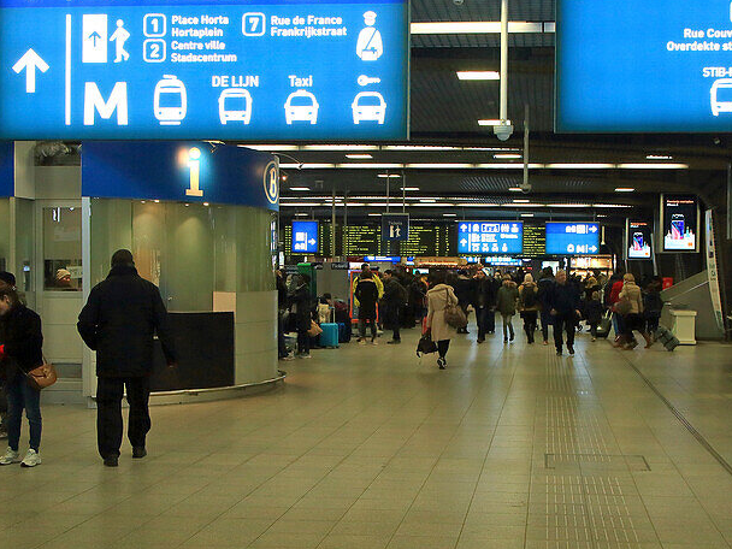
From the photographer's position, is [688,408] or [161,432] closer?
[161,432]

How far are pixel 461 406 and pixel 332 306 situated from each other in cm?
1455

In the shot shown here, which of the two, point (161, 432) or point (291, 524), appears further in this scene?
point (161, 432)

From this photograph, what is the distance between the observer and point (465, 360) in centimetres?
2043

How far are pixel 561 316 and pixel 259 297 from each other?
889cm

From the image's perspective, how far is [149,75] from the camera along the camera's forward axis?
22.3 ft

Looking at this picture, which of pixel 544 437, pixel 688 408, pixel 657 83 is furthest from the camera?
pixel 688 408

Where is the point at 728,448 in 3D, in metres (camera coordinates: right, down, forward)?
(3.29, 1.58, 9.92)

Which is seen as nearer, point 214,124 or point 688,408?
point 214,124

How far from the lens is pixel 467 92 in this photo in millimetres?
17107

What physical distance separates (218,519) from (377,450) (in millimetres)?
2907

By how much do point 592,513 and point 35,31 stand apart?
15.1 ft

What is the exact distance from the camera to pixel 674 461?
9.23 metres

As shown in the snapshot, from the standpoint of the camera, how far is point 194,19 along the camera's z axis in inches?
263

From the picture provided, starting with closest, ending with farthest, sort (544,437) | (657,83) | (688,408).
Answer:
(657,83), (544,437), (688,408)

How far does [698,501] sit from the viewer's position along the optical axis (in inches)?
297

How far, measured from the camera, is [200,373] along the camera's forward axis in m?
13.7

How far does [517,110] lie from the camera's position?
19.0 m

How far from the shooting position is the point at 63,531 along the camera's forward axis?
6.80 metres

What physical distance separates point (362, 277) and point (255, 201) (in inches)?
460

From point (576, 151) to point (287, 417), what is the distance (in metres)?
13.1

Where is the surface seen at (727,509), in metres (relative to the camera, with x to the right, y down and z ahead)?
(2.41, 1.57, 7.27)

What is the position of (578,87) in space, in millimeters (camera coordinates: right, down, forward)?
(1175, -1035, 6160)
